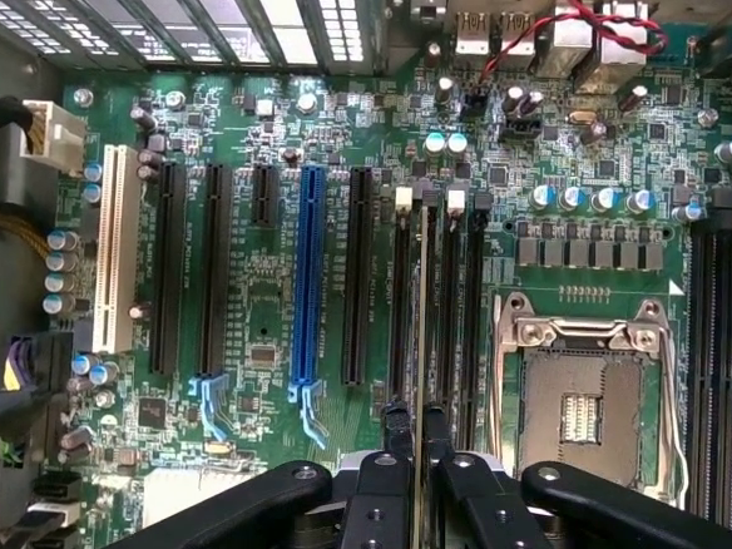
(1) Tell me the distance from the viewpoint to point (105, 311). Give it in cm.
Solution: Its depth is about 20.0 centimetres.
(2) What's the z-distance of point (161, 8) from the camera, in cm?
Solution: I'd say 17.3 centimetres.
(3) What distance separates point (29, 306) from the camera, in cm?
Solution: Approximately 20.9 centimetres.
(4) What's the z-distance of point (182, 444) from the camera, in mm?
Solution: About 211 millimetres from the camera.
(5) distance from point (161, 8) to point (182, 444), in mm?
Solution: I'd say 170 millimetres.
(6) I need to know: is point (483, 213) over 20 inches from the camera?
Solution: no
